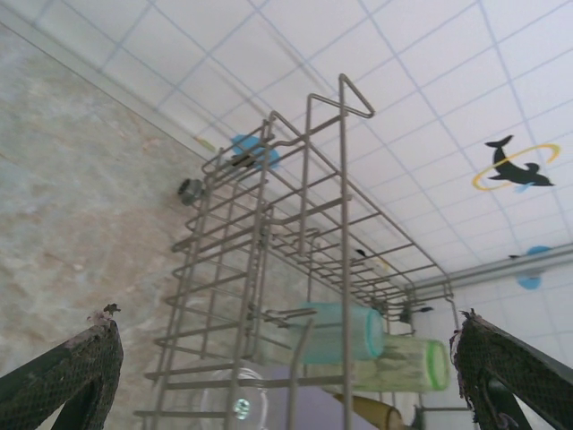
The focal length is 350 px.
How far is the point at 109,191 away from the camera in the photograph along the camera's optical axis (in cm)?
37.5

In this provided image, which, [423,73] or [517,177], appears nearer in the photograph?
[423,73]

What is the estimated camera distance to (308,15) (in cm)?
37.7

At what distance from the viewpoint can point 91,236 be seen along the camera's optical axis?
34.5 cm

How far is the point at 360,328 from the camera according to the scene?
1.300 ft

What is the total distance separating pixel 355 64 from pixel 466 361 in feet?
1.315

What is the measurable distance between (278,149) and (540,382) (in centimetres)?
50.7

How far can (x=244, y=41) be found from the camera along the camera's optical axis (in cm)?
40.3

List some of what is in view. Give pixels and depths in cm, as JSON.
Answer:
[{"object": "teal cup", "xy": [336, 334], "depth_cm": 40.4}]

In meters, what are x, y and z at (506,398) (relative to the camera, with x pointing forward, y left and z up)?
(0.081, -0.052, -0.043)

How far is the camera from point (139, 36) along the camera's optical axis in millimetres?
401

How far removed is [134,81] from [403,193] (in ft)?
1.523

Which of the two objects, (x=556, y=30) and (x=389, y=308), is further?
(x=389, y=308)

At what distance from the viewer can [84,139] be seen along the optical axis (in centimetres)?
37.3

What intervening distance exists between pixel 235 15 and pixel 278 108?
0.439ft

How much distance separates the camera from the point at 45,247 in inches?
12.19

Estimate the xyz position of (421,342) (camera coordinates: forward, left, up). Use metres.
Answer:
(0.434, -0.169, -0.156)

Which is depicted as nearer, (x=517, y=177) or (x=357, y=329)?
(x=357, y=329)
